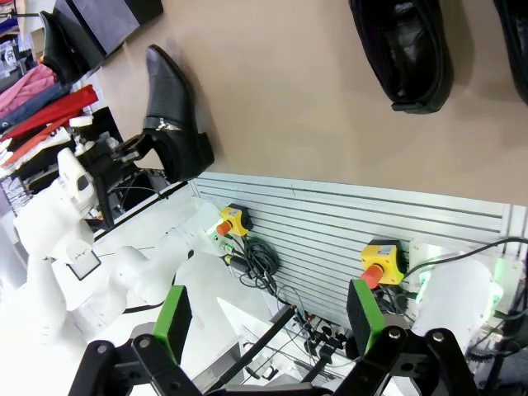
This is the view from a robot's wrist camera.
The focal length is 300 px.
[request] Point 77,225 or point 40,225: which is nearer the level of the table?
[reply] Point 77,225
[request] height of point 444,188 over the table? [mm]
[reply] 0mm
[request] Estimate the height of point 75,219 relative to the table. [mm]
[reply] 311mm
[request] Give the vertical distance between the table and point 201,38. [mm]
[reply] 0mm
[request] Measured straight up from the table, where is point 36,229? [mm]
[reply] 383mm
